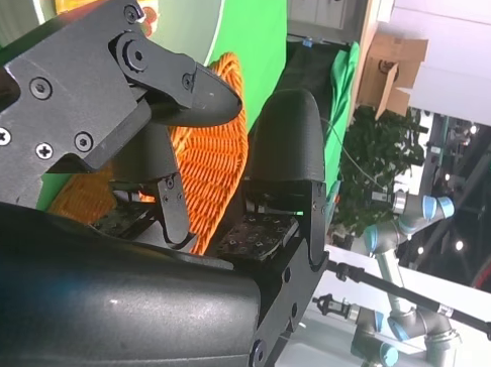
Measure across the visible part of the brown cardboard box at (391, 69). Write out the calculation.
Real size ≈ 48.0 cm
Endpoints: (378, 117), (401, 38)
Apparent size = √((401 - 378)² + (117 - 38)²) = 82 px
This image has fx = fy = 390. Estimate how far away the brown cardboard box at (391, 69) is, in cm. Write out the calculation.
Depth = focal length × real size / apparent size = 390 × 48.0 / 82 = 228.3 cm
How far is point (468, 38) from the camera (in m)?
2.277
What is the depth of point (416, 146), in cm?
453.0
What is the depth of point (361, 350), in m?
1.428
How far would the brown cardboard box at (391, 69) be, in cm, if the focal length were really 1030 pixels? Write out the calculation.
Depth = focal length × real size / apparent size = 1030 × 48.0 / 82 = 602.9 cm
